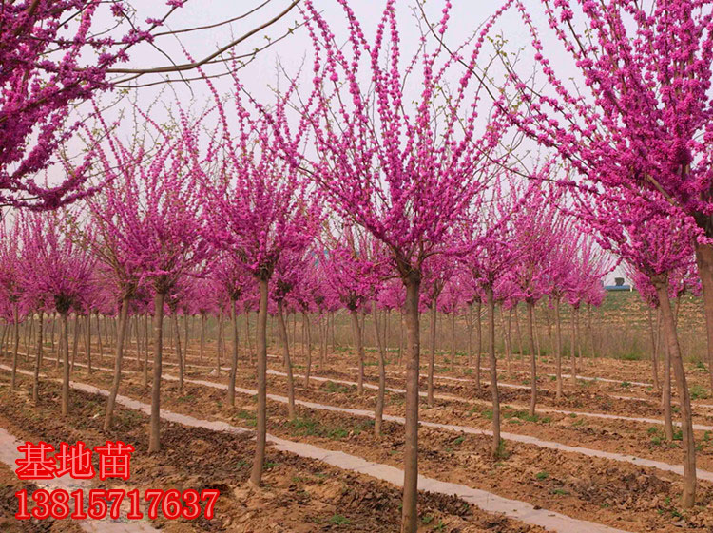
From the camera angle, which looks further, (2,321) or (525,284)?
(2,321)

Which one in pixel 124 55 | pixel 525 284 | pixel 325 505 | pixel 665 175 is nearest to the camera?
pixel 124 55

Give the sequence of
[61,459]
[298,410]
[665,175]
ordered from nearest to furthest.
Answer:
[665,175], [61,459], [298,410]

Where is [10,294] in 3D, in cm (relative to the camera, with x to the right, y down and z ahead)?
(-1039, 83, 1809)

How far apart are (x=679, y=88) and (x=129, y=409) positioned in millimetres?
14051

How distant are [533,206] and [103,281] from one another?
1226cm

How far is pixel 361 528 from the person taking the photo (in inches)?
255

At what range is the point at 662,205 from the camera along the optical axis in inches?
177

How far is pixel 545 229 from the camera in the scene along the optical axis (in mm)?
11352

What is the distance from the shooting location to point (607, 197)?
486 centimetres

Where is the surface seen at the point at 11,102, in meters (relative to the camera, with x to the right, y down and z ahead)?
(-2.29, -1.09, 4.00)

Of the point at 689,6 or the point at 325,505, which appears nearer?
the point at 689,6

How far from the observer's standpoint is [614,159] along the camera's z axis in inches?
176

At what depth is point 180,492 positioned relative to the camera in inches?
302

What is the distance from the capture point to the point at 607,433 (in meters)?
11.3

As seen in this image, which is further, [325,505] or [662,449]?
[662,449]

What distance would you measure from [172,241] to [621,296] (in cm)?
6319

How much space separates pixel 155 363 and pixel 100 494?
2877 mm

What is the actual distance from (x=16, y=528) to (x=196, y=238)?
498cm

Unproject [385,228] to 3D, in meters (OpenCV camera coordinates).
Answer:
(0.28, -0.37, 5.80)

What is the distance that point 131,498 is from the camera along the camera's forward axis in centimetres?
767

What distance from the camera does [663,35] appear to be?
14.5 ft

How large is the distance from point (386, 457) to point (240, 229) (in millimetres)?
4535
